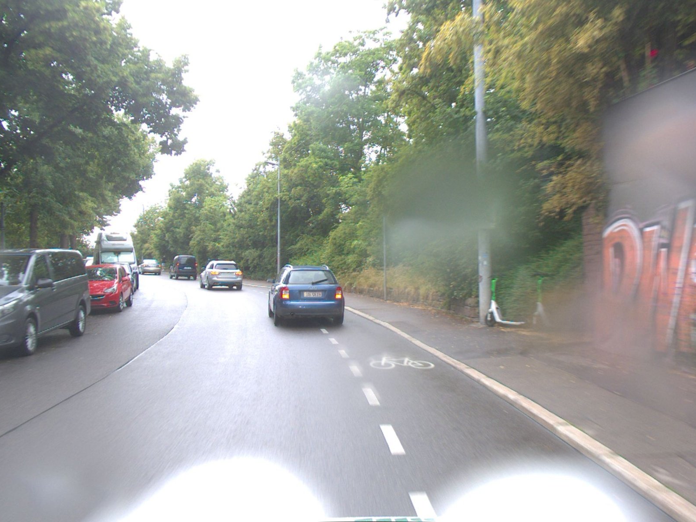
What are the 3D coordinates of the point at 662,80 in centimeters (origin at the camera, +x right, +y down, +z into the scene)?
(500, -273, 1098)

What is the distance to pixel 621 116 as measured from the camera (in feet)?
35.6

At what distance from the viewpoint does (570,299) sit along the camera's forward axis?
14052mm

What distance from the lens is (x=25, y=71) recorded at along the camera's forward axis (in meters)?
15.4

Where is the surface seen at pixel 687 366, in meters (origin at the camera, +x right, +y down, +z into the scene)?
(4.19, 1.25, 8.53)

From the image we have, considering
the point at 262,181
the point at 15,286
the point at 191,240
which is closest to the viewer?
the point at 15,286

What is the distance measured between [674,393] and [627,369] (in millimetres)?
1516

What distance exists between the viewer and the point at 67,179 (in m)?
25.0

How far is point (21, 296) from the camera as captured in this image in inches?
496

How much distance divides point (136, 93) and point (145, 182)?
30.9 feet

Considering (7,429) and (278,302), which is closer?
(7,429)

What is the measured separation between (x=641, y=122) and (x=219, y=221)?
5707cm

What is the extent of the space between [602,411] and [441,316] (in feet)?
37.6

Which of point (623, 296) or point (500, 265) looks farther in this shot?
point (500, 265)

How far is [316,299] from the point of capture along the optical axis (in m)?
16.3

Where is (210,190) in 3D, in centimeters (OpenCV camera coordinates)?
(-1334, -656, 6874)

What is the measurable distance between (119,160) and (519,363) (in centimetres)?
1912

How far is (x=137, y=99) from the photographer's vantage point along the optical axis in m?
17.9

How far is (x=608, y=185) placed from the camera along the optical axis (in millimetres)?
11229

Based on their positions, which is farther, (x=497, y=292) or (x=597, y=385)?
(x=497, y=292)

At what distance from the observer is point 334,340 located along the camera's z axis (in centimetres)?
1409

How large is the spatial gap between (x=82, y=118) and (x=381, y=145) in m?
23.2

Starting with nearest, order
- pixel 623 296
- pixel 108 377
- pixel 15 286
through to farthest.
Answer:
pixel 108 377
pixel 623 296
pixel 15 286
